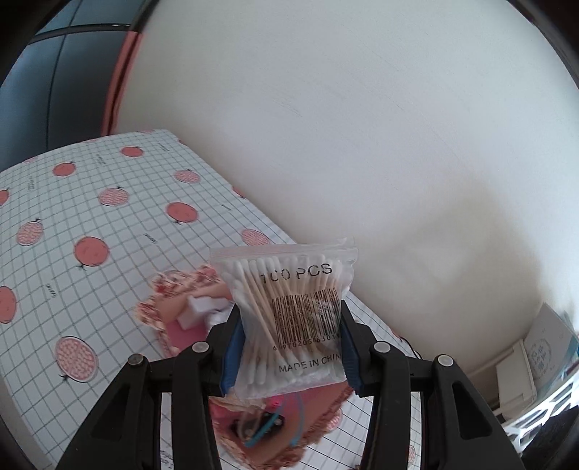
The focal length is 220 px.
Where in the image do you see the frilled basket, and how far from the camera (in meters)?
(170, 311), 0.257 meters

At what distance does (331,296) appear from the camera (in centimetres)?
11.2

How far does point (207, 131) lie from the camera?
0.64 meters

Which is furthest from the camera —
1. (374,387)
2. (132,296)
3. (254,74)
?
(254,74)

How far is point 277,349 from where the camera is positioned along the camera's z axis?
96 millimetres

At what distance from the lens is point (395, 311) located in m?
0.56

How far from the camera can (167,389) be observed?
0.200 feet

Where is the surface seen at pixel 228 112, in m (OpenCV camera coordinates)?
(-0.186, -0.424, 0.583)

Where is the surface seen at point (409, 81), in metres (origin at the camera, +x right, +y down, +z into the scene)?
(0.272, -0.376, 0.336)

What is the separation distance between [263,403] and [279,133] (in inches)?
23.32

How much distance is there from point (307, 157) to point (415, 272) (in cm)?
40.3

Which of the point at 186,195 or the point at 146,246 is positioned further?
the point at 186,195

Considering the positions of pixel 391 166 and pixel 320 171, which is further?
pixel 320 171

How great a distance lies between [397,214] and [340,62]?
0.41m

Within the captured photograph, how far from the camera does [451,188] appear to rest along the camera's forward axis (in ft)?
1.27

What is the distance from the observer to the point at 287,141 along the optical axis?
53.8cm

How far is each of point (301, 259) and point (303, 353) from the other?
0.05 metres

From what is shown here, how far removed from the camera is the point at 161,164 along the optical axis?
507 millimetres
